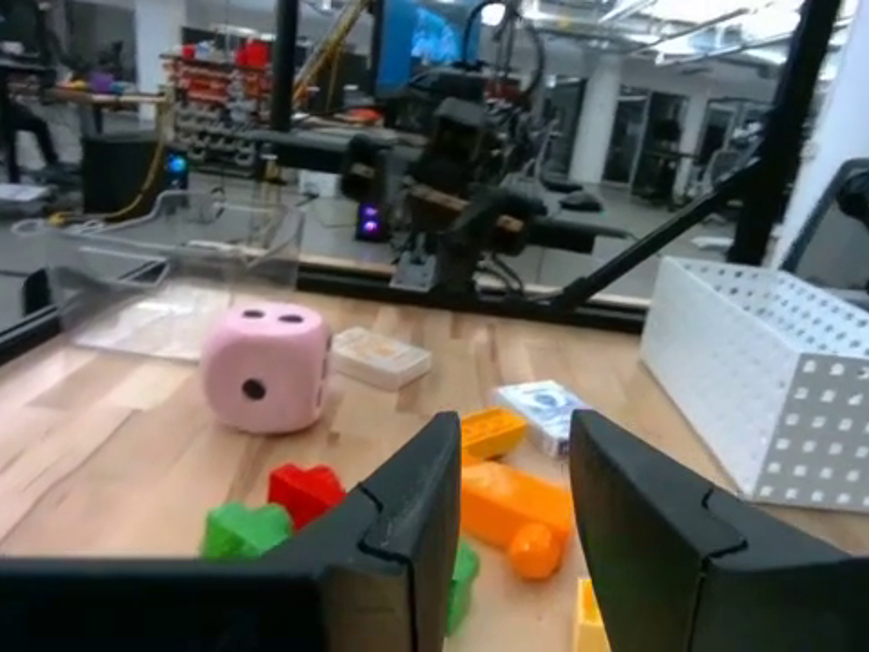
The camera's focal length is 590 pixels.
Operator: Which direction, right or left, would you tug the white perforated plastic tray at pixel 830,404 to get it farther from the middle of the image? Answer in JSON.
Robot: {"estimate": "right"}
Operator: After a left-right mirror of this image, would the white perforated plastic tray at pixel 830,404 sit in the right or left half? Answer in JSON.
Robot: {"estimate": "left"}
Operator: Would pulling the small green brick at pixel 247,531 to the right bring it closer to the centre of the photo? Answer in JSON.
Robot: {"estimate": "yes"}
